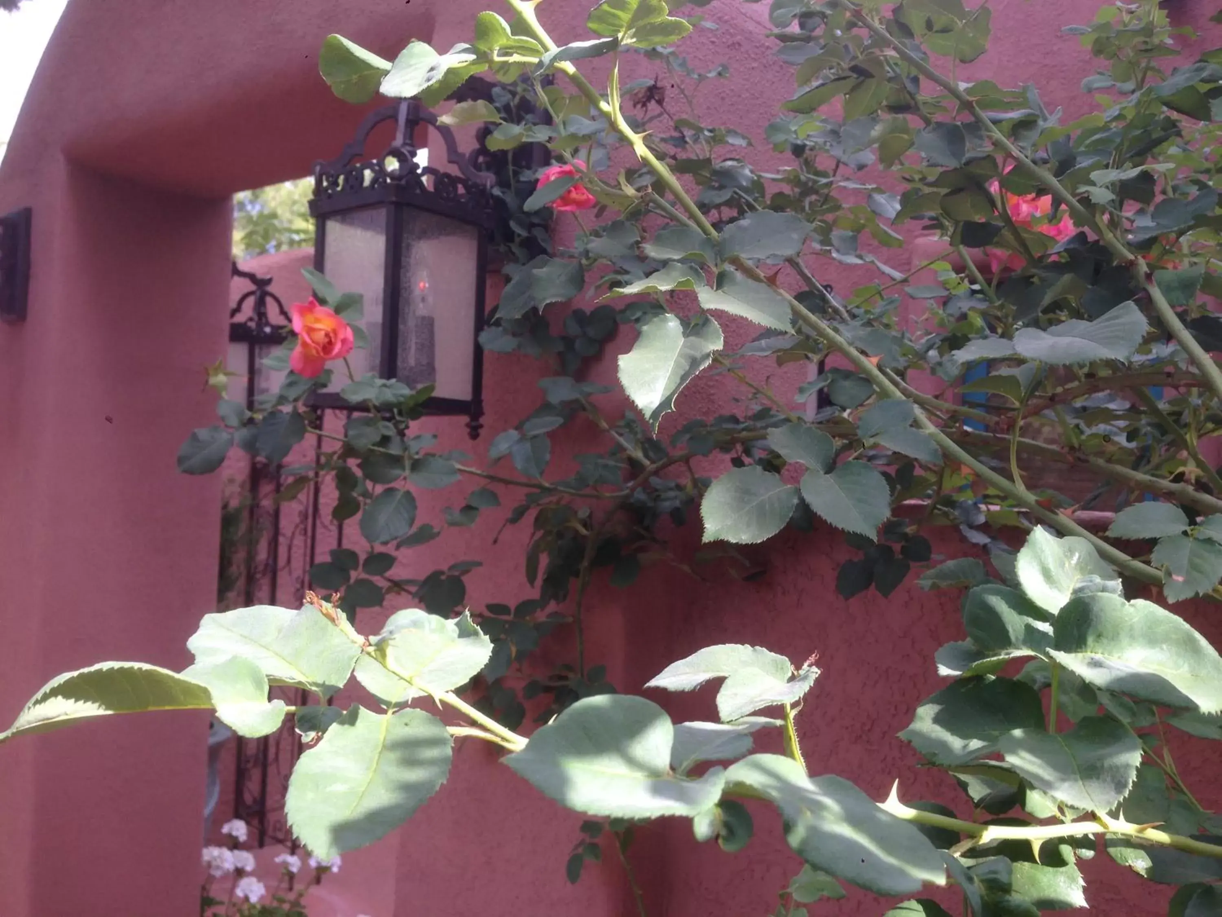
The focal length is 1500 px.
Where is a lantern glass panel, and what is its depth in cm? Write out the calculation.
Position in the image: (436, 303)
Endpoints: (436, 215), (439, 396)
Apparent size = sqrt((439 - 436)**2 + (396 - 215)**2) = 181 px
Physical size ~ 23.2 cm
Depth = focal length * physical size / apparent size = 1500 * 23.2 / 181 = 192.3 cm
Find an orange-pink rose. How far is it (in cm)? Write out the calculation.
Position in the image: (318, 338)
Endpoints: (312, 378), (320, 306)
Apparent size = sqrt((320 - 312)**2 + (378 - 306)**2) = 72 px
Physical size ~ 8.6 cm
Depth = focal length * physical size / apparent size = 1500 * 8.6 / 72 = 179.2 cm
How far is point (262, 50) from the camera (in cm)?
242.4
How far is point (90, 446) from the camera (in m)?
2.76
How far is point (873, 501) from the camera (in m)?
1.27
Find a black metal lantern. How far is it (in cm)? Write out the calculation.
Position in the image: (409, 259)
Endpoints: (385, 108), (436, 413)
Apparent size = sqrt((436 - 385)**2 + (413 - 108)**2) = 309 px
Physical size ~ 39.3 cm
Depth = focal length * physical size / apparent size = 1500 * 39.3 / 309 = 190.8 cm
